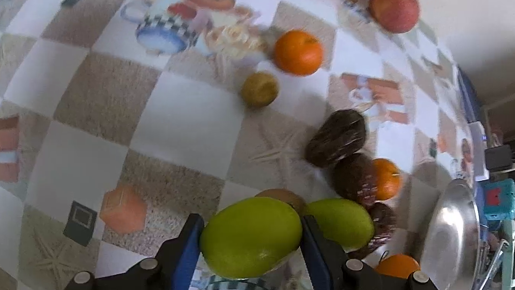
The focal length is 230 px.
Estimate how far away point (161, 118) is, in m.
0.15
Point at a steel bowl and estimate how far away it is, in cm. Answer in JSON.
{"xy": [440, 246], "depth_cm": 22.0}
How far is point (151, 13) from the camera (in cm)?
15.7
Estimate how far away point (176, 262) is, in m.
0.08
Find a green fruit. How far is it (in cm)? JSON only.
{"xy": [247, 237], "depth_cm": 9.7}
